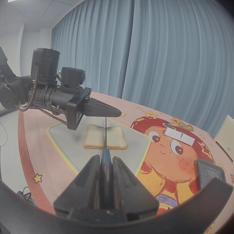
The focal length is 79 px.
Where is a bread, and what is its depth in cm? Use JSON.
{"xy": [95, 140], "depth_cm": 17.4}
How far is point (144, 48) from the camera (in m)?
0.679
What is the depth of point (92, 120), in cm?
27.8
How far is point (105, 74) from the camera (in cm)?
113.1
